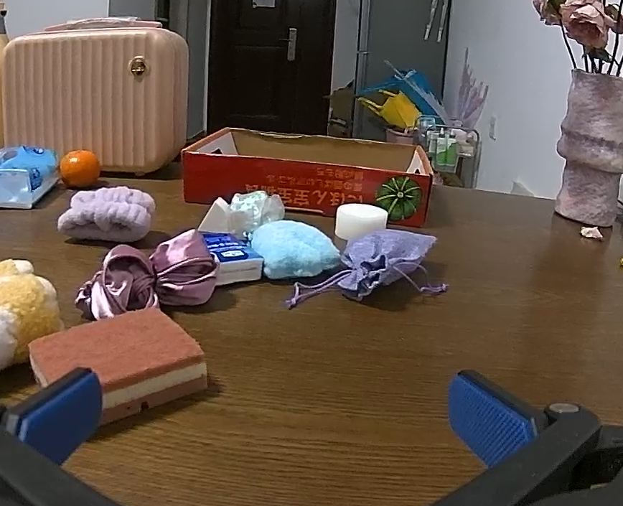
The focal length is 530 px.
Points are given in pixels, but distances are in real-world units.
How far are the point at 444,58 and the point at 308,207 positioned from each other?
9.171 feet

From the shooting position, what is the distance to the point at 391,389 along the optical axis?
0.352 meters

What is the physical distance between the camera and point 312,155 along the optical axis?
880 mm

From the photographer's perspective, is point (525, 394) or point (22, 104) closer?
point (525, 394)

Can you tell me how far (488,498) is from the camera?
0.212ft

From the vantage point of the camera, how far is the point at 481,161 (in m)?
2.217

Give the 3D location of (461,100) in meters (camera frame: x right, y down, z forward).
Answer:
(0.783, -0.780, 2.612)

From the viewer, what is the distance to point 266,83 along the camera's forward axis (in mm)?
4877

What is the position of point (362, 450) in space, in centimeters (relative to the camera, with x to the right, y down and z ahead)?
(3.0, 11.3, 29.2)

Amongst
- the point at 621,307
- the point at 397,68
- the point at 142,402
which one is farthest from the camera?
the point at 397,68

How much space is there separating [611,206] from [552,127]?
2.583 ft

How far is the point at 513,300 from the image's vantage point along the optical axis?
496 millimetres

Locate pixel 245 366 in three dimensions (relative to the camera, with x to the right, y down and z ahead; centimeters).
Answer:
(-4.6, 7.9, 36.5)

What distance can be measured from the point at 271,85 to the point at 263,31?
0.526 m

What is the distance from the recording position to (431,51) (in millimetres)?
3088

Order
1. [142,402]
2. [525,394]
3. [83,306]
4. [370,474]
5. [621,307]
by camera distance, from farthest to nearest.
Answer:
[621,307], [83,306], [525,394], [142,402], [370,474]

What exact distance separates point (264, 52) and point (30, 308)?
4.848m

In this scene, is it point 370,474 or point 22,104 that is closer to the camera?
point 370,474

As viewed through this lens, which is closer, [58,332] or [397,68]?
[58,332]

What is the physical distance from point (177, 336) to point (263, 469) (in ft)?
0.350

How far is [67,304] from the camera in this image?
417 mm

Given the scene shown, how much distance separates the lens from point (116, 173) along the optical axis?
823mm

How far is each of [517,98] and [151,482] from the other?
1.856m
